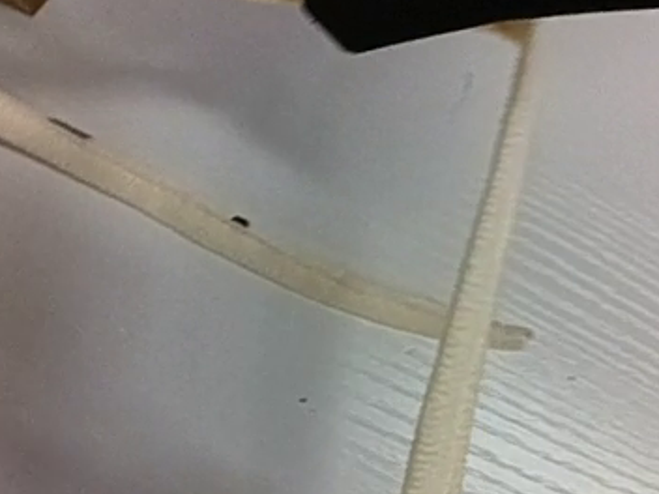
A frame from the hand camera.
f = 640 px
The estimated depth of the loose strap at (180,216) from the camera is 18.0cm.
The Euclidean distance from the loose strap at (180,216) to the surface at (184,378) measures 4.6cm.
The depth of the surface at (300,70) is 19.2cm.
